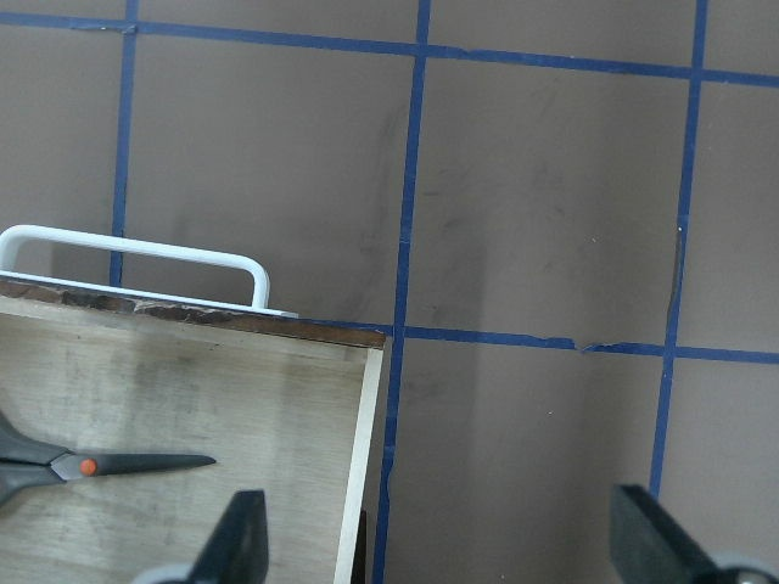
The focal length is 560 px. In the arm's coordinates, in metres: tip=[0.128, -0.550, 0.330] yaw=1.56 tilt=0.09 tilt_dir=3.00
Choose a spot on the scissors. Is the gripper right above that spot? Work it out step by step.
Scissors: pixel (31, 462)
Going straight down, the gripper lands at: (402, 357)
Gap right in the image ≈ -0.235 m
Gap up in the image ≈ -0.045 m
Image right, in the arm's axes = (cos(yaw), sin(yaw)) = (cos(1.56), sin(1.56)) = (0.011, 1.000)
Image up, in the arm's axes = (-sin(yaw), cos(yaw)) = (-1.000, 0.011)
Move = gap right × image right + gap up × image up = -0.235 × (0.011, 1.000) + (-0.045) × (-1.000, 0.011) = (0.042, -0.235) m
New position = tip + move = (0.128, -0.550) + (0.042, -0.235) = (0.170, -0.785) m
Distance to move = √(0.042² + (-0.235)²) = 0.239 m
Lined up (within 0.02 m)? 0.239 ≥ 0.02, so no
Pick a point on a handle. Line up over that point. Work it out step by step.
Handle: pixel (15, 236)
Going straight down, the gripper lands at: (402, 357)
Gap right in the image ≈ -0.239 m
Gap up in the image ≈ 0.094 m
Image right, in the arm's axes = (cos(yaw), sin(yaw)) = (cos(1.56), sin(1.56)) = (0.011, 1.000)
Image up, in the arm's axes = (-sin(yaw), cos(yaw)) = (-1.000, 0.011)
Move = gap right × image right + gap up × image up = -0.239 × (0.011, 1.000) + 0.094 × (-1.000, 0.011) = (-0.097, -0.238) m
New position = tip + move = (0.128, -0.550) + (-0.097, -0.238) = (0.031, -0.788) m
Distance to move = √((-0.097)² + (-0.238)²) = 0.257 m
Lined up to begin with (within 0.02 m)? 0.257 ≥ 0.02, so no
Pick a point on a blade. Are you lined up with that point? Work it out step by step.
Blade: pixel (71, 467)
Going straight down, the gripper lands at: (402, 357)
Gap right in the image ≈ -0.210 m
Gap up in the image ≈ -0.048 m
Image right, in the arm's axes = (cos(yaw), sin(yaw)) = (cos(1.56), sin(1.56)) = (0.011, 1.000)
Image up, in the arm's axes = (-sin(yaw), cos(yaw)) = (-1.000, 0.011)
Move = gap right × image right + gap up × image up = -0.210 × (0.011, 1.000) + (-0.048) × (-1.000, 0.011) = (0.046, -0.211) m
New position = tip + move = (0.128, -0.550) + (0.046, -0.211) = (0.174, -0.761) m
Distance to move = √(0.046² + (-0.211)²) = 0.216 m
Lined up (within 0.02 m)? 0.216 ≥ 0.02, so no
